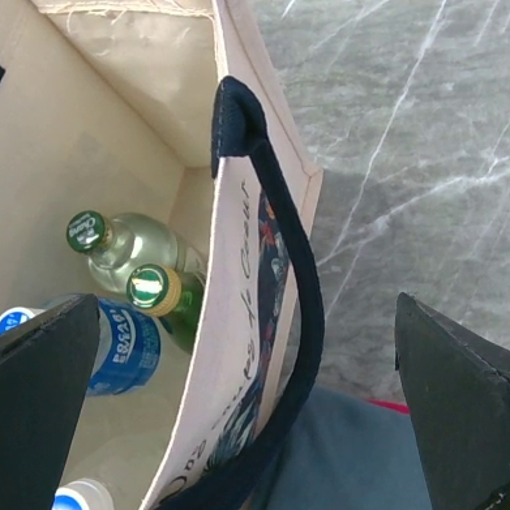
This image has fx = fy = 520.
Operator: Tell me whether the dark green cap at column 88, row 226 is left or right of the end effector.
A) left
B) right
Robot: A
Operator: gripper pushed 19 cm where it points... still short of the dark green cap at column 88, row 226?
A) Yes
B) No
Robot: B
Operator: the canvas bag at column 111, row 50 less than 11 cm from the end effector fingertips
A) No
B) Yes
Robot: A
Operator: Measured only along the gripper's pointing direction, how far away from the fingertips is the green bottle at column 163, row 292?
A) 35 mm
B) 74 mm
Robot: B
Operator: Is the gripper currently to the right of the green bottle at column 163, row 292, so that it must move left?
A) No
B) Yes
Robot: B
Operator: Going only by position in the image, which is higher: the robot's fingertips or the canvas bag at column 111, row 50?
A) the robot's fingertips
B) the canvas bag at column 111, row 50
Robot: B
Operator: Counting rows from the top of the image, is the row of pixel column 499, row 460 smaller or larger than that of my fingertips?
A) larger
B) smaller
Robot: A
